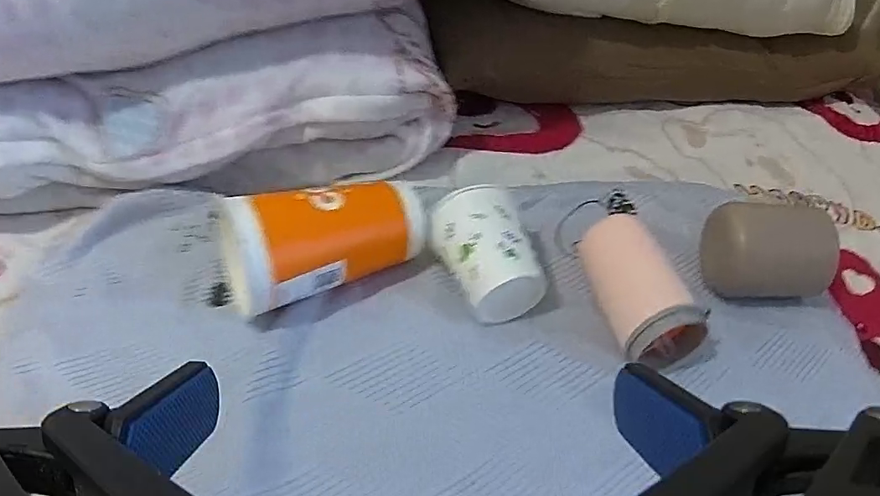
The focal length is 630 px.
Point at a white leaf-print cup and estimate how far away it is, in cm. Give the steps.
Location: (488, 254)
Endpoints: (456, 191), (515, 318)
Apparent span = sqrt((515 - 456)^2 + (318 - 191)^2) = 140 px
Actual span ≈ 9.9 cm
Depth = focal length * actual span / apparent span = 630 * 9.9 / 140 = 44.5 cm
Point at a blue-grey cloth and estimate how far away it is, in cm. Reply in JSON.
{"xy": [421, 401], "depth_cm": 38.9}
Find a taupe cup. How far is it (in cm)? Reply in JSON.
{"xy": [768, 252], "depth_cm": 42.2}
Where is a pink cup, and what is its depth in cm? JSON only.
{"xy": [643, 288], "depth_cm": 39.7}
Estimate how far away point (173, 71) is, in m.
0.482
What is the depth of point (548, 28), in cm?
62.5
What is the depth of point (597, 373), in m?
0.409
